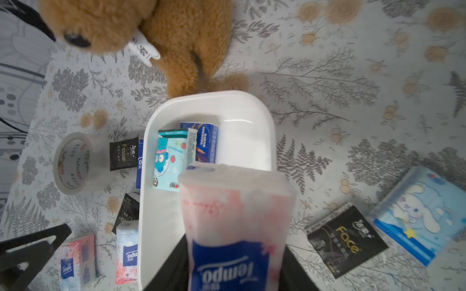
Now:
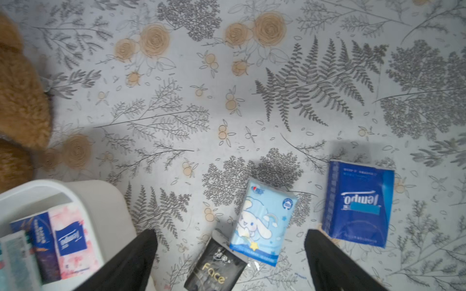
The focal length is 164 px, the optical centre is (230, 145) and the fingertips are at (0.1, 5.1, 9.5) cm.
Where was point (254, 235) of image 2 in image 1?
[416, 222]
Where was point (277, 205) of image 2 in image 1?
[459, 203]
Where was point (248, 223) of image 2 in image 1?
[412, 208]
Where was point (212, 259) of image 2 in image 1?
[350, 226]
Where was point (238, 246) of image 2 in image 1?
[387, 226]
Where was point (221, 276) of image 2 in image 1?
[355, 246]
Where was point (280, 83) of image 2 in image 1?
out of view
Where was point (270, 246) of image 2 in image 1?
[433, 241]
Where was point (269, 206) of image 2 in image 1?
[448, 200]
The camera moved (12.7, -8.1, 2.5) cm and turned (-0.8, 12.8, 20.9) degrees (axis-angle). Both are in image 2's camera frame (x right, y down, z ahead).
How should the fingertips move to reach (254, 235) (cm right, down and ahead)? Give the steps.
Match in image 1: (416, 222)
Lens distortion: small
Corrected for the turn = (416, 222) rotated by (0.8, -12.8, -20.9) degrees = (359, 153)
Parallax in x = 359 - 254 = 105 px
Pixels from centre = 359 - 230 = 129 px
Depth = (focal length · move right - pixels from centre · move ahead) / parallax = (164 · 12.7 - 129 · 2.5) / 105 = (2082.8 - 322.5) / 105 = 1760.3 / 105 = 16.8 cm
Right of the camera ≈ 2.5 cm
Down from the camera ≈ 8.6 cm
Offset = (right, down, depth) - fingertips = (2.5, 8.6, 16.8) - (0.1, 5.1, 9.5) = (2.4, 3.5, 7.3) cm
Would the fingertips close on that exact spot? no
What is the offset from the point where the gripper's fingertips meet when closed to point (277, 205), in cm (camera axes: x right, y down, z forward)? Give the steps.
Match in image 1: (459, 203)
Lens distortion: small
Corrected for the turn = (459, 203) rotated by (0.8, -12.8, -20.9) degrees = (379, 127)
Parallax in x = 379 - 277 = 102 px
Pixels from centre = 379 - 230 = 149 px
Depth = (focal length · move right - pixels from centre · move ahead) / parallax = (164 · 12.7 - 149 · 2.5) / 102 = (2082.8 - 372.5) / 102 = 1710.3 / 102 = 16.8 cm
Right of the camera ≈ 4.8 cm
Down from the camera ≈ 5.7 cm
Offset = (right, down, depth) - fingertips = (4.8, 5.7, 16.8) - (0.1, 5.1, 9.5) = (4.7, 0.6, 7.3) cm
Would the fingertips close on that exact spot? no
